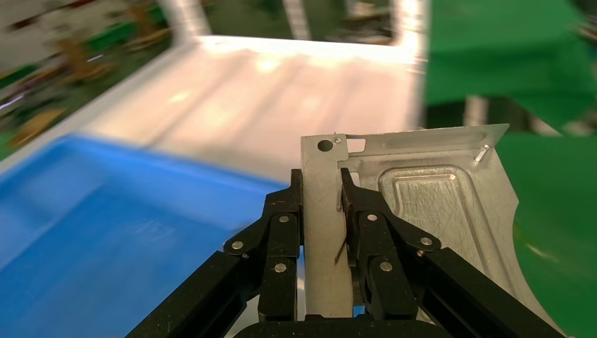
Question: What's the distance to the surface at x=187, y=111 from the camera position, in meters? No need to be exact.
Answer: Depth: 0.50 meters.

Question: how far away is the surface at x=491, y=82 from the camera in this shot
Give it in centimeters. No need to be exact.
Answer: That's 112 centimeters.

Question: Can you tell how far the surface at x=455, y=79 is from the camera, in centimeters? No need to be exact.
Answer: About 114 centimeters.

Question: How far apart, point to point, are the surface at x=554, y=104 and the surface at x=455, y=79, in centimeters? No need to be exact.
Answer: Estimated: 35 centimeters.

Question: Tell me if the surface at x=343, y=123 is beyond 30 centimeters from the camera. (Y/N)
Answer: Y.

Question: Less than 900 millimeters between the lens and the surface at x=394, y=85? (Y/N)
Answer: Y.

